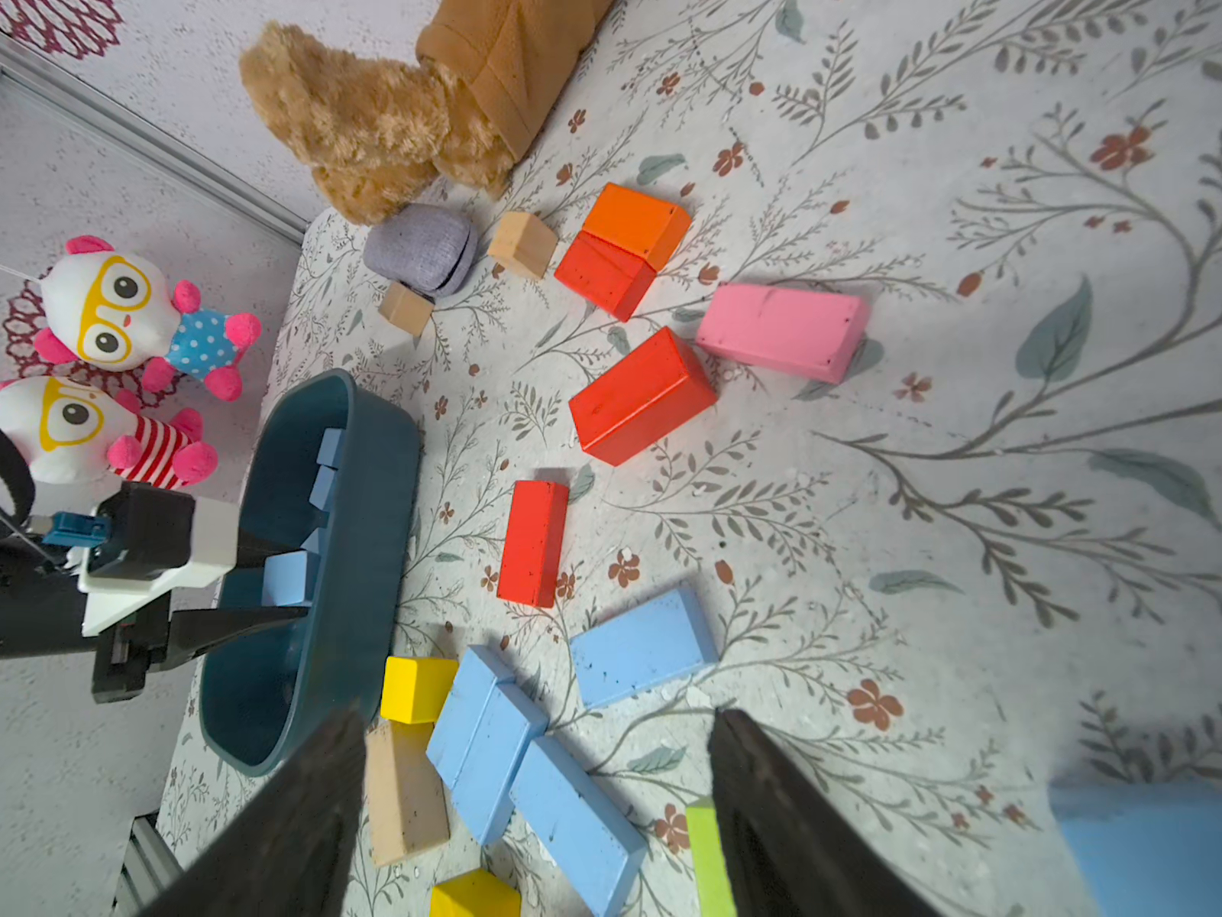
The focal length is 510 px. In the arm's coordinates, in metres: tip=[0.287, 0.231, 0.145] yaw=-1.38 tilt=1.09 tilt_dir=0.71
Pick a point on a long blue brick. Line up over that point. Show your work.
Long blue brick: at (577, 826)
Going straight down, the gripper lands at: (794, 720)
Offset right in the picture: about -0.088 m
Offset up in the picture: about -0.039 m
Picture right, in the arm's axes = (cos(yaw), sin(yaw)) = (cos(-1.38), sin(-1.38)) = (0.190, -0.982)
Picture up, in the arm's axes = (-sin(yaw), cos(yaw)) = (0.982, 0.190)
Move = offset right * picture right + offset up * picture up = -0.088 * (0.190, -0.982) + (-0.039) * (0.982, 0.190) = (-0.055, 0.079) m
New position = tip + move = (0.287, 0.231) + (-0.055, 0.079) = (0.232, 0.310) m
Length of the move = sqrt((-0.055)^2 + 0.079^2) = 0.096 m
Lined up already (within 0.02 m)? 0.096 >= 0.02, so no
